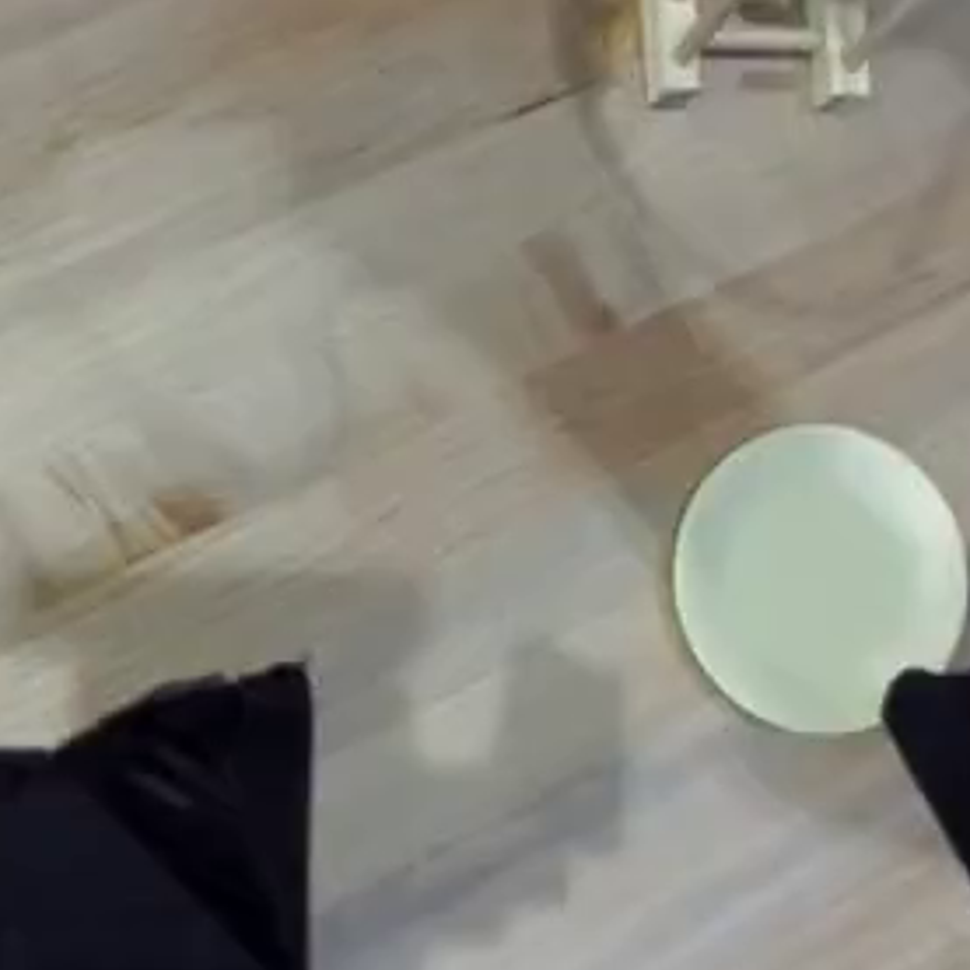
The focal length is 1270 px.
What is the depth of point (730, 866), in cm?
46.8
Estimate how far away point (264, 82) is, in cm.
46.6
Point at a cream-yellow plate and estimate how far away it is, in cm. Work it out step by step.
Position in the image: (817, 544)
Opposite edges: (705, 671), (930, 481)
Size in the image = √((930 − 705)² + (671 − 481)²) = 294 px
Physical size ≈ 11.4 cm
Distance from the camera = focal length × physical size / size in the image = 1270 × 11.4 / 294 = 49.2 cm
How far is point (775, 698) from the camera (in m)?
0.470
